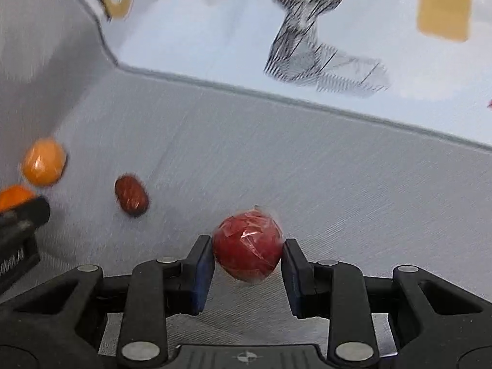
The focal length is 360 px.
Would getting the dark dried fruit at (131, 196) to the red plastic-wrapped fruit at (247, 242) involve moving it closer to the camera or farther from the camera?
closer
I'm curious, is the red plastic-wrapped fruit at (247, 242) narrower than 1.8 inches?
yes
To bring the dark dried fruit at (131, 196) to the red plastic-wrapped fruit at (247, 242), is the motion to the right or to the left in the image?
right
